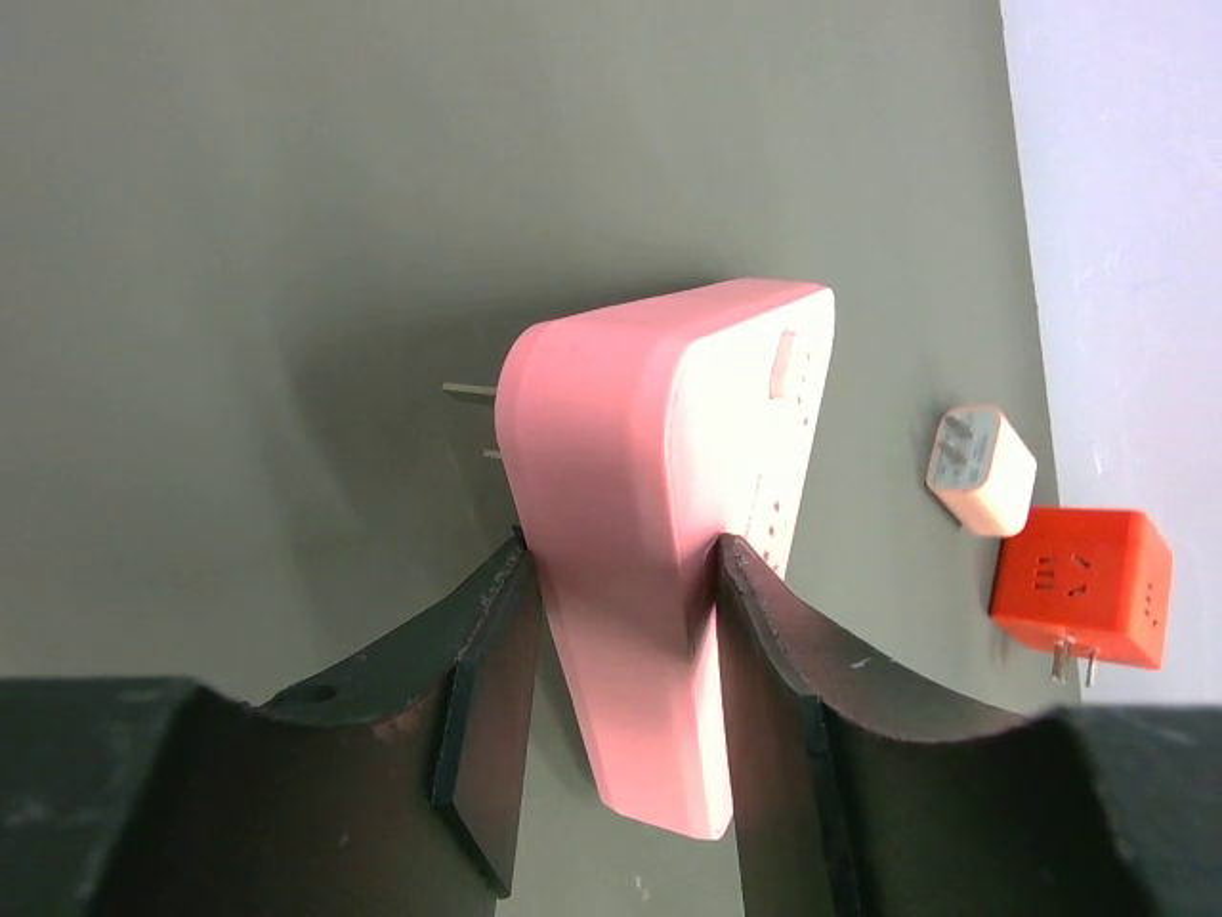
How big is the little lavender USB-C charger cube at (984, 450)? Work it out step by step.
Physical size ≈ 5.6 cm
Edges: (971, 530), (992, 406)
Size in pixels = √((992 - 971)² + (530 - 406)²) = 126 px
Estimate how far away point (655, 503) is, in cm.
11.6
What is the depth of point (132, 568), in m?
0.127
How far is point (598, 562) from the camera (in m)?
0.128
